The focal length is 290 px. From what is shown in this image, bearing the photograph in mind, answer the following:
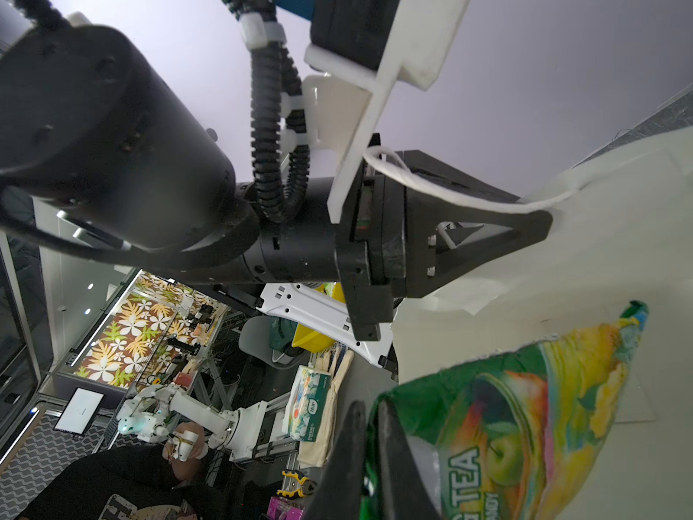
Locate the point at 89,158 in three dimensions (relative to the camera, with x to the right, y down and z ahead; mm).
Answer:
(-79, -29, 95)

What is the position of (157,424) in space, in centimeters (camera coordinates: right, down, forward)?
(-51.3, 41.8, 84.7)

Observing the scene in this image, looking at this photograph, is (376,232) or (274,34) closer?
(274,34)

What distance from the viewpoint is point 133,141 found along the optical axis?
0.333 feet

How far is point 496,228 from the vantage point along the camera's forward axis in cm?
14.7

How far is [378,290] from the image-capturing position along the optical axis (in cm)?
13.4

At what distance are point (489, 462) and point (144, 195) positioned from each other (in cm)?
15.0

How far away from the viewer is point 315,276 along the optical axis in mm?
162

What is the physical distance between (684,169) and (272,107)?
17.1 centimetres

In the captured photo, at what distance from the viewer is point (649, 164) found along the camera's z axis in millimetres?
115

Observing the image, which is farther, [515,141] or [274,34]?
[515,141]

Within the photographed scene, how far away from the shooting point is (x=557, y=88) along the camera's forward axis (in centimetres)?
40.6

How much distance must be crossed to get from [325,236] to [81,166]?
9.1cm

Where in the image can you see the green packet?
[511,428]

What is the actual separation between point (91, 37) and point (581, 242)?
0.225 m

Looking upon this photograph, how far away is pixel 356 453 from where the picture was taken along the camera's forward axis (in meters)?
0.073

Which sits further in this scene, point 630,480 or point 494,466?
point 630,480

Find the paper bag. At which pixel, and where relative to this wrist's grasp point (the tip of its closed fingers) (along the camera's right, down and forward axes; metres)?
[691, 203], offset (0.154, -0.073, 0.028)

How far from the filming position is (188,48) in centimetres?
48.2
